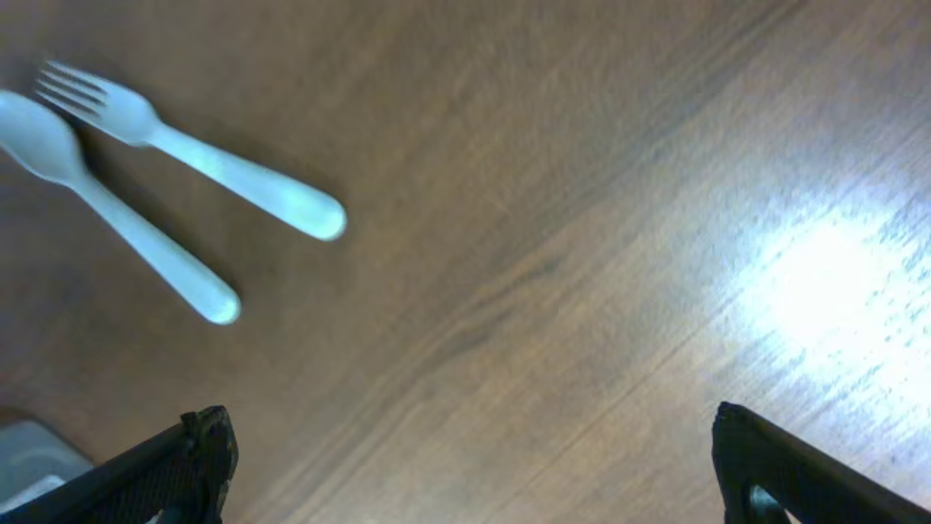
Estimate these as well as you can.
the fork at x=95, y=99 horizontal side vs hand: left
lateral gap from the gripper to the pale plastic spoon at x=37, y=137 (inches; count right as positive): -8.5
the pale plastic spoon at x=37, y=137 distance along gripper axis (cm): 16.9
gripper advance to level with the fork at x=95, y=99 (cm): 17.4
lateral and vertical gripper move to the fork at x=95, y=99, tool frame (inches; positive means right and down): [-7.3, -1.9]
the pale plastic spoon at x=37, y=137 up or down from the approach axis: up
